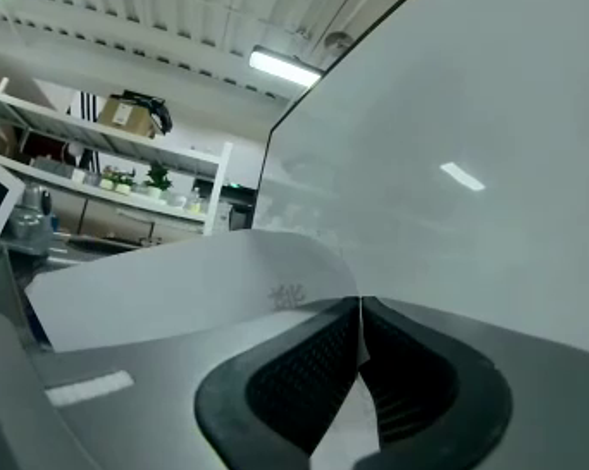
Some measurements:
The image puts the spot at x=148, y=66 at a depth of 2148 mm.
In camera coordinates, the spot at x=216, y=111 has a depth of 2405 mm.
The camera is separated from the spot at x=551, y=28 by 109 mm.
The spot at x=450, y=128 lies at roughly 226 mm from the camera.
